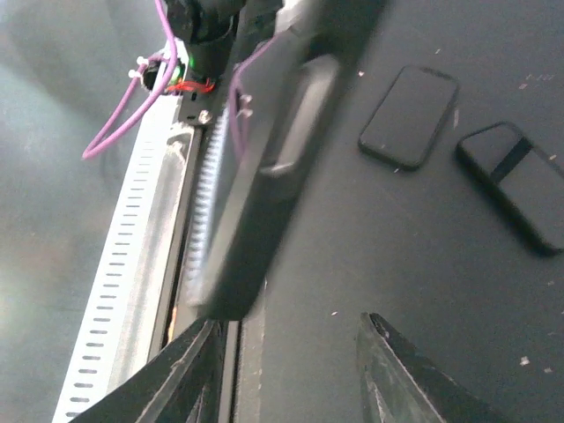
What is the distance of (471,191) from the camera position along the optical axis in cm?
36.5

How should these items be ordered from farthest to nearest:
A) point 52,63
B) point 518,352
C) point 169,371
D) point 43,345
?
point 52,63 > point 43,345 > point 518,352 > point 169,371

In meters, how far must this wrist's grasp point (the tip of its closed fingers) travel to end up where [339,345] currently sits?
0.229

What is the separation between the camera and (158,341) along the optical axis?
312 mm

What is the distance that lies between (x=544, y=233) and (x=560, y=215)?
0.101 ft

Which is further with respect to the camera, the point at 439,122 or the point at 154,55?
the point at 154,55

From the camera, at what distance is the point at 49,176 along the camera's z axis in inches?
15.96

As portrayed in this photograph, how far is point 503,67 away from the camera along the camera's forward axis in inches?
17.58

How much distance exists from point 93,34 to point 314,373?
0.570m

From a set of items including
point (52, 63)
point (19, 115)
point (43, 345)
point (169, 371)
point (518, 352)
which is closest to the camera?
point (169, 371)

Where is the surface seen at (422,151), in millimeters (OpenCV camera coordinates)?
(159, -68, 380)

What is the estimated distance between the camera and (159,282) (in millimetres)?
337

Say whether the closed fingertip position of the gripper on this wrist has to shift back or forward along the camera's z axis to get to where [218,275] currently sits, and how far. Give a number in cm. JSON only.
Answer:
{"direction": "back", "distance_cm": 2.6}

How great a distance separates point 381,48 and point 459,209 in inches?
10.14

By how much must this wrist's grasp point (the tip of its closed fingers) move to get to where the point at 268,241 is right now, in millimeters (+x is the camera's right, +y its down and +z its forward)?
(-5, -28, -29)

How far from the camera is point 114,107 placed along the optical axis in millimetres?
453

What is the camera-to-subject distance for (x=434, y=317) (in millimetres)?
308

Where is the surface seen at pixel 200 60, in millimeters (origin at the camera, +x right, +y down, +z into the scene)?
(-94, -183, 412)

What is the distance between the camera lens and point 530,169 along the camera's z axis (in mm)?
373

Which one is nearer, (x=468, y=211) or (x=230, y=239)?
(x=230, y=239)

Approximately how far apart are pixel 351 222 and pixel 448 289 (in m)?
0.110

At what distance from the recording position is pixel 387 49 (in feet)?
1.557

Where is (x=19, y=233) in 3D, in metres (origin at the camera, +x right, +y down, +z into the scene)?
(-0.282, 0.022, 0.372)

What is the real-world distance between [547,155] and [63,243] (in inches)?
21.21

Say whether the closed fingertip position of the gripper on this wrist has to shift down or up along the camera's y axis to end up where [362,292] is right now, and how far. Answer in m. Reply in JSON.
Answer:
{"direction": "down", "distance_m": 0.041}

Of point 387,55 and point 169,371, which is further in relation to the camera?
point 387,55

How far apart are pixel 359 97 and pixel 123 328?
373mm
